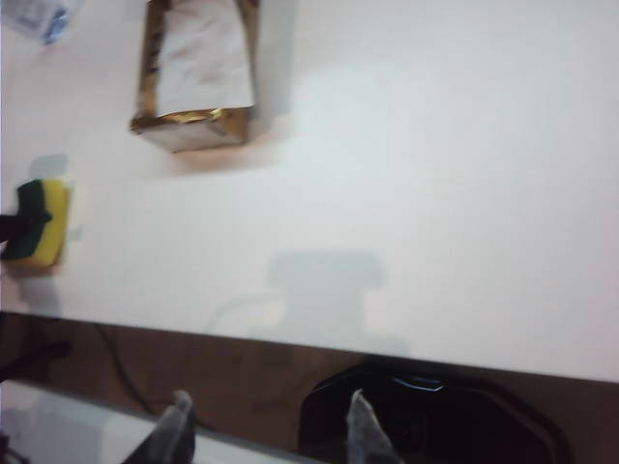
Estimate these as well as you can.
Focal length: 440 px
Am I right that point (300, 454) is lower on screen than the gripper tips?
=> yes
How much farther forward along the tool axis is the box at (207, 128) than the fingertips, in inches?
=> 12.0 in
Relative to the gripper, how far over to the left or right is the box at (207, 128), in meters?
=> left by 0.090 m
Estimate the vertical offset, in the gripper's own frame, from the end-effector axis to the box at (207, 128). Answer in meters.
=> down by 0.041 m
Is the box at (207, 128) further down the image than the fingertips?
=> no
